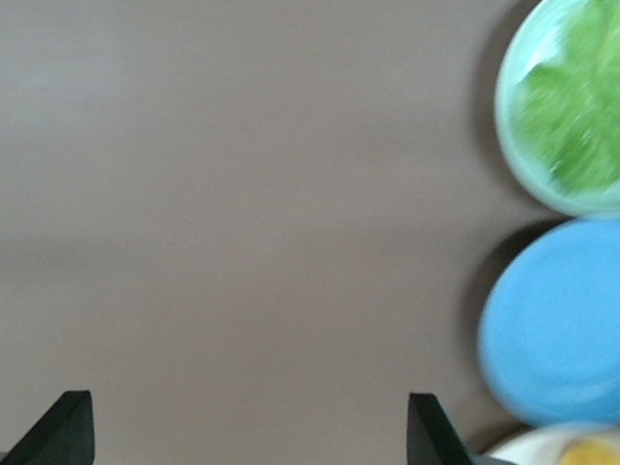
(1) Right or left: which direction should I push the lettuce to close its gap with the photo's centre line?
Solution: left
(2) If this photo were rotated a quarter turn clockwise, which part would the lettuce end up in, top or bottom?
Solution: bottom
